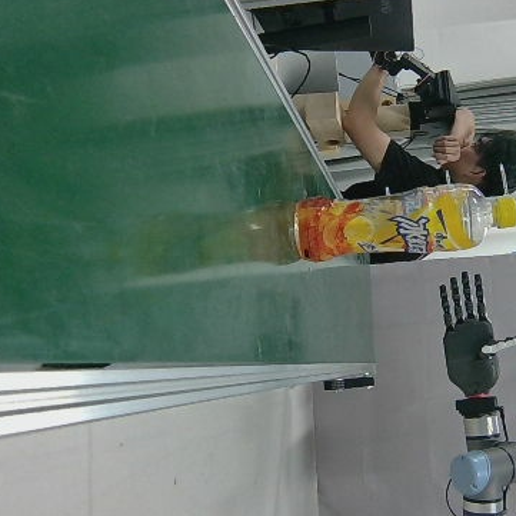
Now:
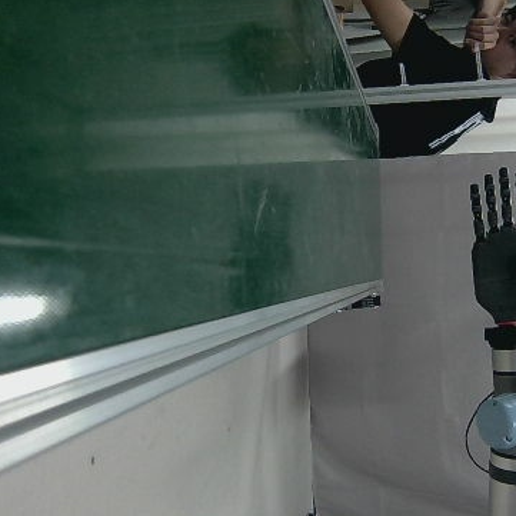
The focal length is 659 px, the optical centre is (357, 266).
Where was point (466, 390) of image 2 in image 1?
[450, 459]
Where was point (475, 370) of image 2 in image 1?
[455, 441]
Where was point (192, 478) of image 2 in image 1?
[231, 512]
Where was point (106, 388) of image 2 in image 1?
[254, 379]
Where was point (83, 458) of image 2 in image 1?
[170, 479]
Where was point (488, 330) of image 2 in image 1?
[458, 402]
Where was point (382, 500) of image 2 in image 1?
out of view
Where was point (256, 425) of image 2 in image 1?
[274, 483]
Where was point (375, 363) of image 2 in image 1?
[371, 437]
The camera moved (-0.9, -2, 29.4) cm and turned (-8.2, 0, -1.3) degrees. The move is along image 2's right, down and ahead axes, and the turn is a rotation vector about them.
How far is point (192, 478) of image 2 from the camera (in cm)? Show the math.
In image 1: (231, 512)
Lens distortion: small
Corrected for the turn = (231, 512) rotated by (8.2, 0, 1.3) degrees = (232, 407)
Parallax in y = 407 - 478 = -71 px
Pixels from centre = 407 - 266 = 141 px
Depth = (focal length × move down - pixels from centre × move ahead) / parallax = (659 × (-2) - 141 × 29.4) / (-71) = (-1318 - 4145.4) / (-71) = -5463.4 / (-71) = 76.9 cm
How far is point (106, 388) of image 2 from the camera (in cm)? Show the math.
In image 1: (254, 379)
Lens distortion: small
Corrected for the turn = (254, 379) rotated by (8.2, 0, 1.3) degrees = (254, 281)
Parallax in x = 254 - 106 = 148 px
Pixels from centre = 254 - 357 = -103 px
Depth = (focal length × move right - pixels from centre × move ahead) / parallax = (659 × (-0.9) - (-103) × 29.4) / 148 = (-593.1 - (-3028.2)) / 148 = 2435.1 / 148 = 16.5 cm
